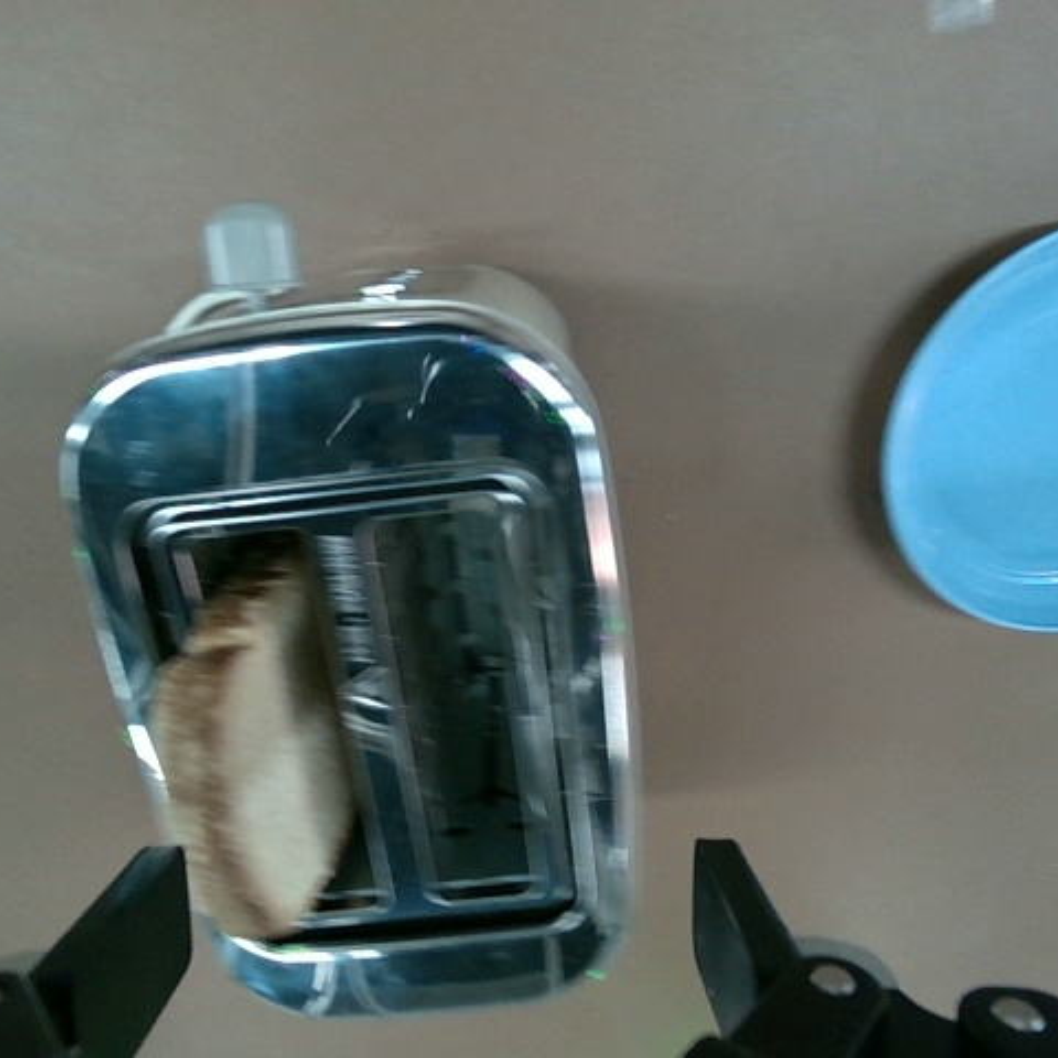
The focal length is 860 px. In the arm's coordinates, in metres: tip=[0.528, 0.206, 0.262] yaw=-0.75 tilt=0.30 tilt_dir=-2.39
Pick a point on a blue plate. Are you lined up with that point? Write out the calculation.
Blue plate: pixel (1039, 463)
Where the gripper would land: (472, 619)
Offset right in the picture ~ 0.264 m
Offset up in the picture ~ -0.007 m (as if seen from straight overhead; perspective puts the point's pixel above the landing spot)
Picture right, in the arm's axes = (cos(yaw), sin(yaw)) = (cos(-0.75), sin(-0.75)) = (0.732, -0.682)
Picture up, in the arm's axes = (-sin(yaw), cos(yaw)) = (0.682, 0.732)
Move = offset right * picture right + offset up * picture up = 0.264 * (0.732, -0.682) + (-0.007) * (0.682, 0.732) = (0.188, -0.185) m
New position = tip + move = (0.528, 0.206) + (0.188, -0.185) = (0.716, 0.021) m
Length of the move = sqrt(0.188**2 + (-0.185)**2) = 0.264 m
Lined up (within 0.02 m)? 0.264 >= 0.02, so no
